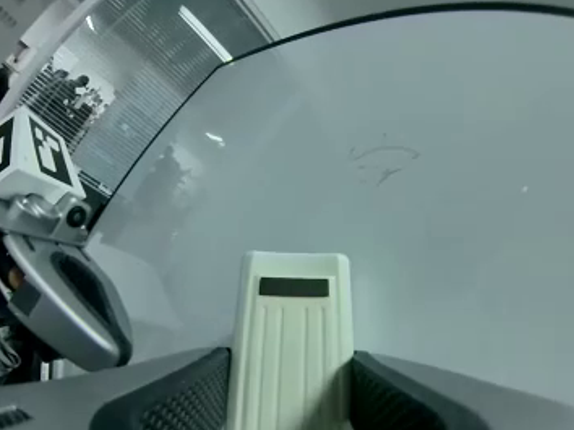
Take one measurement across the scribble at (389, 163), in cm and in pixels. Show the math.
Actual size: about 4.4 cm
Endpoints: (353, 168), (414, 161)
Size in pixels = sqrt((414 - 353)^2 + (168 - 161)^2) = 61 px
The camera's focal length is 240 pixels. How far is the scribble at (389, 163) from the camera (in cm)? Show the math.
Distance from the camera = focal length * actual size / size in pixels = 240 * 4.4 / 61 = 17.3 cm
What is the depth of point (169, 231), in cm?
30.0
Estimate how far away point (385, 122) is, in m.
0.182
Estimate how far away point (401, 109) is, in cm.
17.9
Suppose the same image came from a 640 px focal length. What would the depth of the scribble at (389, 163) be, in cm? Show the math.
Distance from the camera = focal length * actual size / size in pixels = 640 * 4.4 / 61 = 46.2 cm
